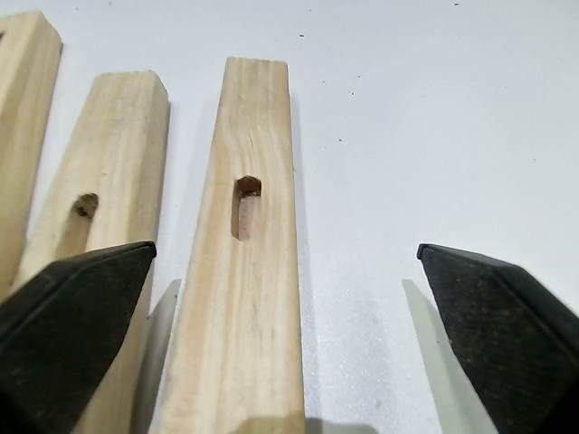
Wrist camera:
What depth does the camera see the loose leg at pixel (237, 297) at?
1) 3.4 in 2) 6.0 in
1
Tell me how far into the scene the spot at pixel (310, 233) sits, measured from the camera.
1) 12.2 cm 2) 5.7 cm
1
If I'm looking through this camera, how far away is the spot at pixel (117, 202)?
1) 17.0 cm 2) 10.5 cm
2
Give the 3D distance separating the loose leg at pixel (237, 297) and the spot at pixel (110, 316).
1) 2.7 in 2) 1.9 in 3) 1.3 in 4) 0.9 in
3
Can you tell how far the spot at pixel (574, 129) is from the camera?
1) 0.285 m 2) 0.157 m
2
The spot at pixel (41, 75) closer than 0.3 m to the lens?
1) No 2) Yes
2
